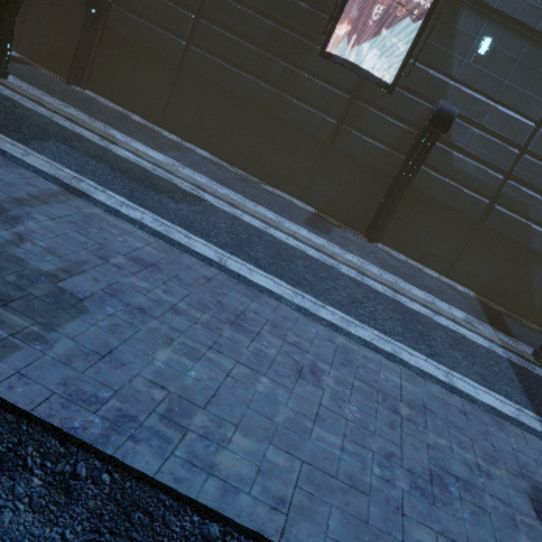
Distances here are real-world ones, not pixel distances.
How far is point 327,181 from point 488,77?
634 cm

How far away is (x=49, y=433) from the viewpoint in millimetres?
4643

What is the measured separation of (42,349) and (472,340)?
1022 cm

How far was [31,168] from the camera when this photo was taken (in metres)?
9.91

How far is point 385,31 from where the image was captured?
16.4 metres

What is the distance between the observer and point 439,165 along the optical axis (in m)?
16.8

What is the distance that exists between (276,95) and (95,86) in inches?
272

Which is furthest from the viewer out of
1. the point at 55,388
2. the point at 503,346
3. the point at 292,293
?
the point at 503,346

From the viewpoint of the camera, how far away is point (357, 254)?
591 inches

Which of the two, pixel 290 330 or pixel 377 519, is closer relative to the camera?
pixel 377 519

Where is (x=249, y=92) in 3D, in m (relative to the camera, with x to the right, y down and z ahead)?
(-0.63, -6.24, 17.82)

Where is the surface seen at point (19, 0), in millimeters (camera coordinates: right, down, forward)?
(-6634, -7233, 14349)

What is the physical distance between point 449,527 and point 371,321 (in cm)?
524

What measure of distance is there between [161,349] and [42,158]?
20.8 feet

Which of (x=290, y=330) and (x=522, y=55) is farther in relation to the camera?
(x=522, y=55)

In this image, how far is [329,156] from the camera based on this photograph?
17.9 m

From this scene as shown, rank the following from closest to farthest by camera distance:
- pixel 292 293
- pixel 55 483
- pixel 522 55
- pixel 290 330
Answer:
1. pixel 55 483
2. pixel 290 330
3. pixel 292 293
4. pixel 522 55

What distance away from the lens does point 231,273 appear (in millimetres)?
9470

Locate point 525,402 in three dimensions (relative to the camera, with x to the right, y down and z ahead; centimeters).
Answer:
(540, 278, 994)

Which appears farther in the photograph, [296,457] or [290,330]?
[290,330]

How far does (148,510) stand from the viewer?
4481mm

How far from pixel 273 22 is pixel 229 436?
612 inches

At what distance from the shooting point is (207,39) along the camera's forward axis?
1774 cm
